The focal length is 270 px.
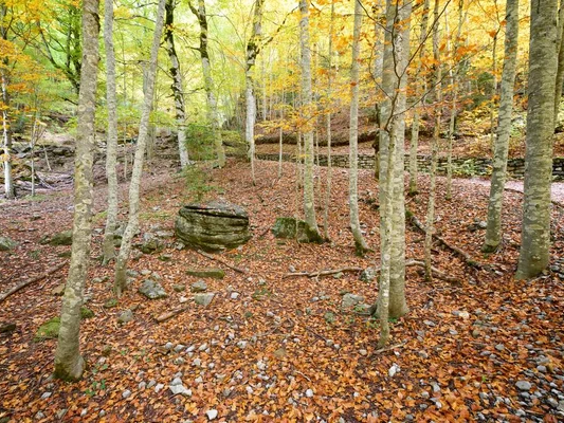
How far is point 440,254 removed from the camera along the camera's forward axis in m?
7.35

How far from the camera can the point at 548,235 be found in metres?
5.12

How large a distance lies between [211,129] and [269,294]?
8.89m

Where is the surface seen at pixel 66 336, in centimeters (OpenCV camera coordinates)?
(-313, 181, 369)

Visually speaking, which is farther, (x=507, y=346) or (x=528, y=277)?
(x=528, y=277)

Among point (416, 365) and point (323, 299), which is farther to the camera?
point (323, 299)

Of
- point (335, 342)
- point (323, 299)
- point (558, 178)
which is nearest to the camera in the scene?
point (335, 342)

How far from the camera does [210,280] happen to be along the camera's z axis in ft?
21.9

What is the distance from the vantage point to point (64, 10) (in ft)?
37.3

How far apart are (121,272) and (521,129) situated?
19.6 metres

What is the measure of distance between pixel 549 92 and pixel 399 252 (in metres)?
3.85

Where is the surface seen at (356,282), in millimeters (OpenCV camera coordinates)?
(1782, 1740, 6576)

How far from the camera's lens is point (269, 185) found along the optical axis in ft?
44.8

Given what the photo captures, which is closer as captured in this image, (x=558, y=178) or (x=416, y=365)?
(x=416, y=365)

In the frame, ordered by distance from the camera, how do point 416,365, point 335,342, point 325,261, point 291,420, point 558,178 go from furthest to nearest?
point 558,178 > point 325,261 > point 335,342 > point 416,365 > point 291,420

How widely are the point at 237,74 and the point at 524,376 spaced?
1692cm

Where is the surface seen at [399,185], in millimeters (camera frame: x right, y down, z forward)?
(1967, -438, 4594)

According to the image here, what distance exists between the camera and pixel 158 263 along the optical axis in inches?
283

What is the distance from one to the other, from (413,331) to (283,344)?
7.26 ft

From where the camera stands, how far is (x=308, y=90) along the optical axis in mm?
8043

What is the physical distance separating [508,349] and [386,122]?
369 cm

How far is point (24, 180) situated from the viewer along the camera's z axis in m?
18.4

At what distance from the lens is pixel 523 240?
536cm
